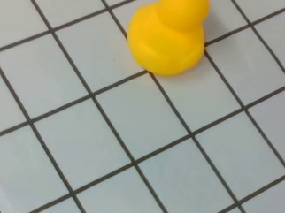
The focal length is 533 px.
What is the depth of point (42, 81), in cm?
31.1
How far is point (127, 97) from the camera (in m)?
0.313
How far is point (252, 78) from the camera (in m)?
0.326
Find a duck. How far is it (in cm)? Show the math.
Location: (169, 28)
Endpoints: (129, 21), (203, 29)
Size in pixels = √((203 − 129)² + (29 − 21)²) = 74 px
Actual size ≈ 4.5 cm
Depth = focal length × actual size ÷ size in pixels = 533 × 4.5 ÷ 74 = 32.4 cm
